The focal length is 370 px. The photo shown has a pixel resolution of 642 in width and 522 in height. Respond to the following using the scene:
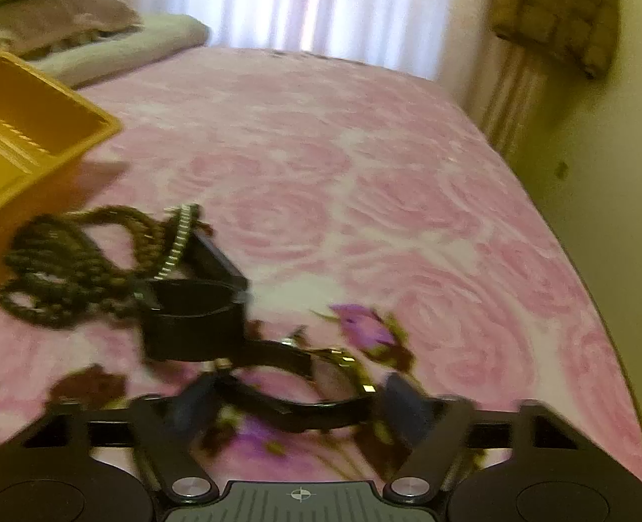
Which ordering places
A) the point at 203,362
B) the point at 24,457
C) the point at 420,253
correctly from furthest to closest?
the point at 420,253 > the point at 203,362 > the point at 24,457

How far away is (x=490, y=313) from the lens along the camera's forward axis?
22.8cm

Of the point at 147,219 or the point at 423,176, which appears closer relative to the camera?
the point at 147,219

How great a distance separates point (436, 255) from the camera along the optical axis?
27.3 cm

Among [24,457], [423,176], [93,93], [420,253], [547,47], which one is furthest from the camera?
[547,47]

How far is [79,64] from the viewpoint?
562 millimetres

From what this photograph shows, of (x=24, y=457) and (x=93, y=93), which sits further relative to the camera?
(x=93, y=93)

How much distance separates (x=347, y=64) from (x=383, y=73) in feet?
0.459

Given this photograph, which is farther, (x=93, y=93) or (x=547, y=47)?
(x=547, y=47)

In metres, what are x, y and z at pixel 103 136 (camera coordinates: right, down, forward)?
(-0.188, -0.113, 0.273)

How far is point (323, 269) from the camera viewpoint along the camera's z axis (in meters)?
0.239

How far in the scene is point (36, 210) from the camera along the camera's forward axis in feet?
0.793

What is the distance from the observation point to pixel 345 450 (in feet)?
0.469

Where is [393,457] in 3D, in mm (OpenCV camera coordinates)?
(33, 84, 143)

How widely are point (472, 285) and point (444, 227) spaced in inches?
3.06

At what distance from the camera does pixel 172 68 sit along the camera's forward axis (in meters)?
0.807

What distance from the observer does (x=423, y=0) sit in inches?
56.40

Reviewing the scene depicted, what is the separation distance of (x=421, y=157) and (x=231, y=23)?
170.0 cm

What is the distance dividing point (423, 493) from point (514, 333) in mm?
196

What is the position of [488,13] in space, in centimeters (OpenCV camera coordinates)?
(83.0, -121.8, 139.0)

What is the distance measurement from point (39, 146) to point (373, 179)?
34.7 centimetres

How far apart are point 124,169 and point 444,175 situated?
13.63 inches

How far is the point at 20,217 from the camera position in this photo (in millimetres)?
222
